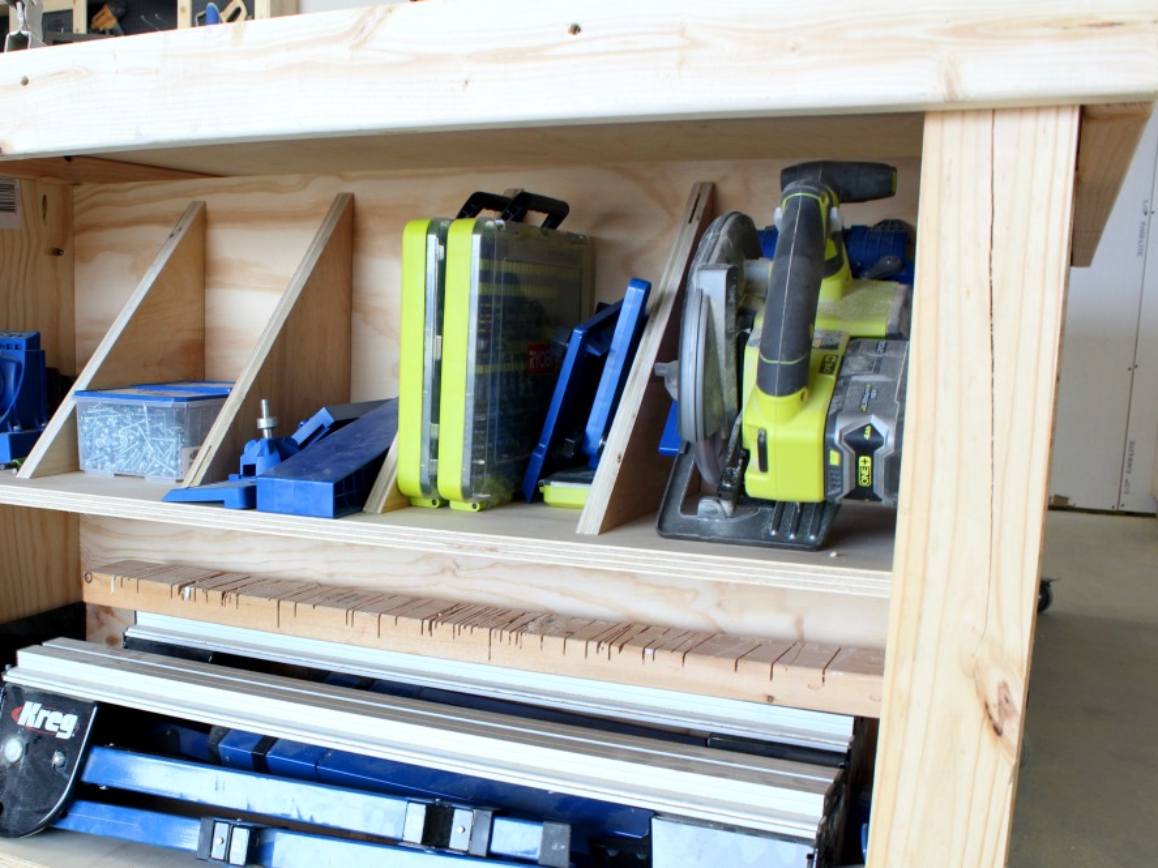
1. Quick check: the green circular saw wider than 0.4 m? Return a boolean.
false
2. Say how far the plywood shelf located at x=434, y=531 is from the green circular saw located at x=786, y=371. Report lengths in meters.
~0.31 m
